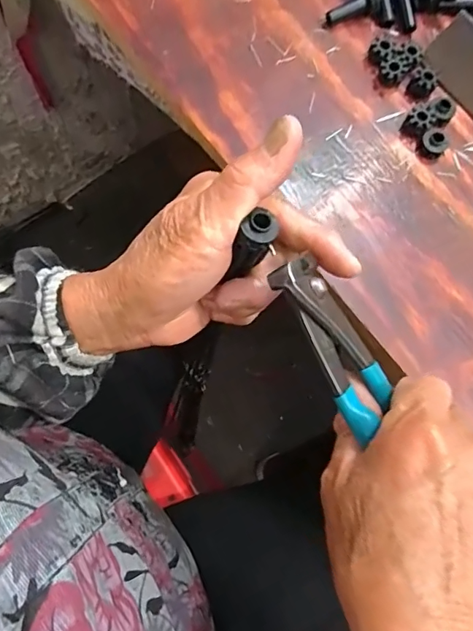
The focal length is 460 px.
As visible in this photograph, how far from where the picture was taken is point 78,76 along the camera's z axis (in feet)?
2.861

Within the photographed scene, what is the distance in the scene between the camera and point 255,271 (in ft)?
0.790

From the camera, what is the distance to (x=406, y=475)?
176mm

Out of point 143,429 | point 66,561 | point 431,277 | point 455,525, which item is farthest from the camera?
point 143,429

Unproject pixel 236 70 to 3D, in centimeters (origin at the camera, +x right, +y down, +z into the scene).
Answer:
(-0.5, -18.0, 36.3)

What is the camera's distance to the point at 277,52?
370 mm

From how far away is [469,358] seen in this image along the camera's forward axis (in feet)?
1.051

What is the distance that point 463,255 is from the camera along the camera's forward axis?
1.123 feet

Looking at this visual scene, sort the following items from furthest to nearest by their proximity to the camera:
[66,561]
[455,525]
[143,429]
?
[143,429], [66,561], [455,525]

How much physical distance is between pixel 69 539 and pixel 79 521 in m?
0.019

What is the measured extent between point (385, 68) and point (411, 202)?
0.338 ft

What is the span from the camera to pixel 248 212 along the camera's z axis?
0.210 metres

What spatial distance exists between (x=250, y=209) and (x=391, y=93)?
0.225 m

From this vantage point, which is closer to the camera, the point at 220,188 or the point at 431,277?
the point at 220,188

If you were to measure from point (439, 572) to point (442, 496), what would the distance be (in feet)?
0.086

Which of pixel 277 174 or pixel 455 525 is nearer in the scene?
pixel 455 525

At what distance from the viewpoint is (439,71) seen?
14.50 inches

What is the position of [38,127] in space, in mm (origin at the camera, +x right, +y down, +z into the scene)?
(-396, -359, 897)

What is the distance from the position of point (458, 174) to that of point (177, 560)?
356mm

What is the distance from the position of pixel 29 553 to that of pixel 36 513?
18mm

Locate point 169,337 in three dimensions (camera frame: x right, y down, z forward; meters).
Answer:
(-0.040, 0.014, 0.253)

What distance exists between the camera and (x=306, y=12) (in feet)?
1.268

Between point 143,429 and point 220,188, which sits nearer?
point 220,188
